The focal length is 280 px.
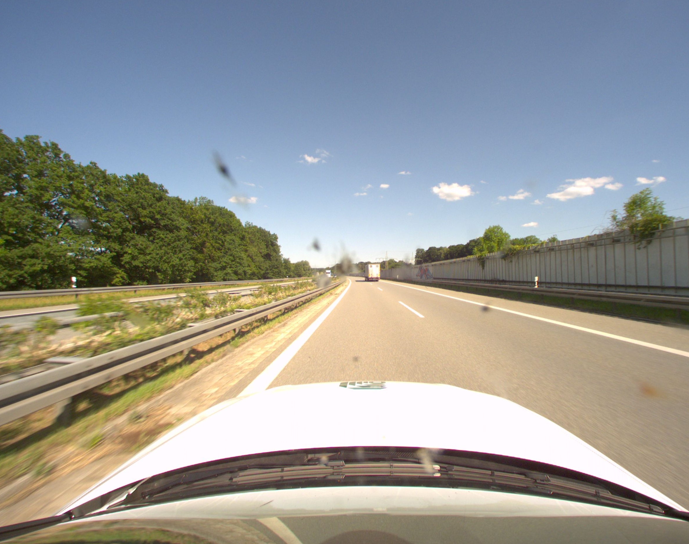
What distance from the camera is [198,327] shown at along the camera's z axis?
15.1ft

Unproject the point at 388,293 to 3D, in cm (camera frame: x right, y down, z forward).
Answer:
(363, 171, 2247)

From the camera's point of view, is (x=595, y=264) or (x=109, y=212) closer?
(x=595, y=264)

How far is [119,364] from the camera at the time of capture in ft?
10.6

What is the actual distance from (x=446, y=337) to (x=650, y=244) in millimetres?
9904

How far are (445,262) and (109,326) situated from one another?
34689mm

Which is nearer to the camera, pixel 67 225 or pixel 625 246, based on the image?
pixel 625 246

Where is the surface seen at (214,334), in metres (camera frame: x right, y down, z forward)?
(-2.25, 1.09, 5.06)

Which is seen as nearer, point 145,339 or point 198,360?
point 145,339

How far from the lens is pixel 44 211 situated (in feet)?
127

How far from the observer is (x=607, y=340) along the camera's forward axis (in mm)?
5817

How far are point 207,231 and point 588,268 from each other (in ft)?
226

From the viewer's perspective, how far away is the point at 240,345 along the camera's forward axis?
6290 mm

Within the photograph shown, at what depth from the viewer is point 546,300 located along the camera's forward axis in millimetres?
13173

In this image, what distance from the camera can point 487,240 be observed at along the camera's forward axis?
28.6 meters

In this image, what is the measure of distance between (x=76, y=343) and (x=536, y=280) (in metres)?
19.9

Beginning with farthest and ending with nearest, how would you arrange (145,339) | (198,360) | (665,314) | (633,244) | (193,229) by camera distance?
(193,229), (633,244), (665,314), (198,360), (145,339)

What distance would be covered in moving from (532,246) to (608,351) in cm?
1433

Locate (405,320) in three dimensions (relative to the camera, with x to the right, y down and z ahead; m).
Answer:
(2.01, 1.56, 9.13)

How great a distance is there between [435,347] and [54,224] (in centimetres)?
5868

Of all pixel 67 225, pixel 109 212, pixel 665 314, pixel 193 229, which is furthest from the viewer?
pixel 193 229

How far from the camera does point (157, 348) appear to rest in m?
3.84

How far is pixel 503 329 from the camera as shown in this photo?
724cm
